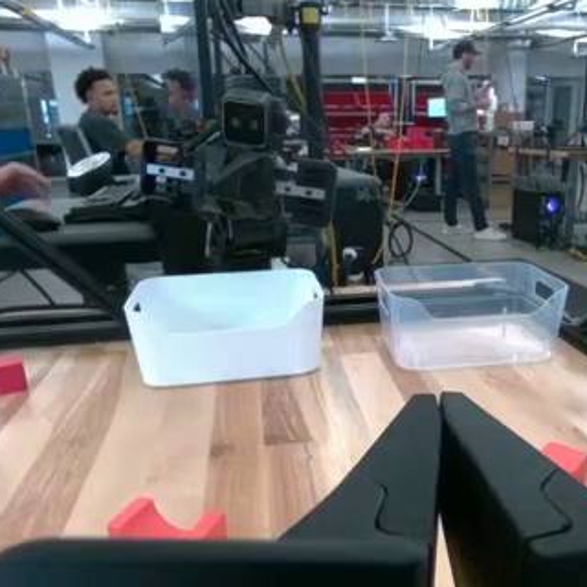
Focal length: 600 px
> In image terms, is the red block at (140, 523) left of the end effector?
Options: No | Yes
Yes
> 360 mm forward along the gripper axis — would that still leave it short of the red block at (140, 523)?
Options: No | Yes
No
